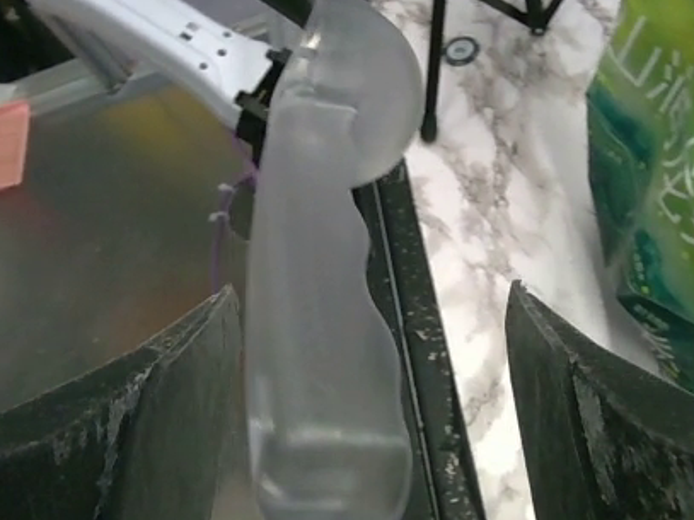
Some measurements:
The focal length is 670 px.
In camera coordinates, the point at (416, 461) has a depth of 19.9 in.
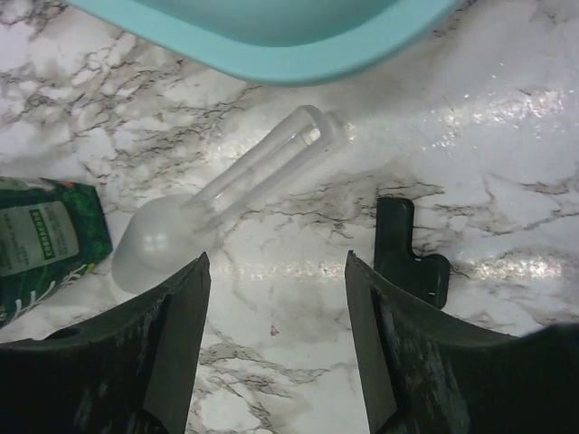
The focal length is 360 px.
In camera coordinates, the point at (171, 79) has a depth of 10.3 in.
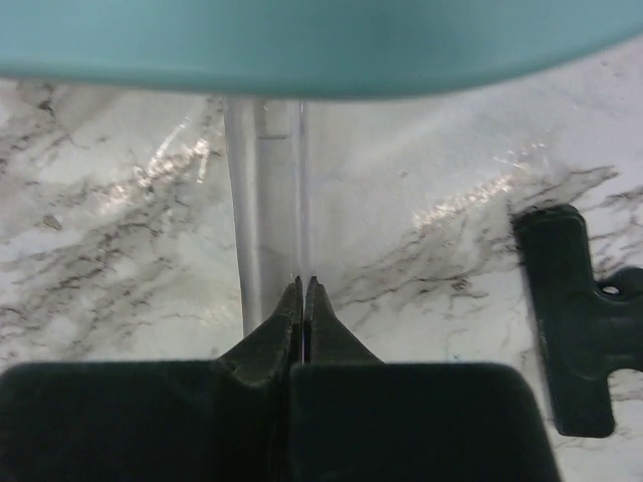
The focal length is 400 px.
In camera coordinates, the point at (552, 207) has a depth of 5.6 in.
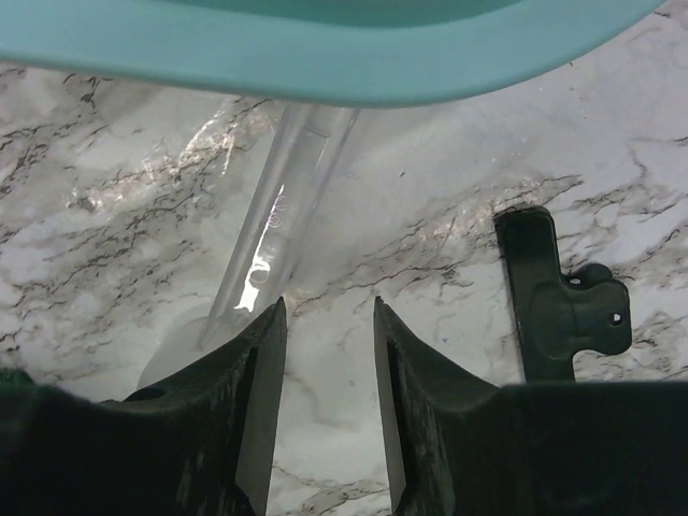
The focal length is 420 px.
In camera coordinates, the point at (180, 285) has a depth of 7.4 in.
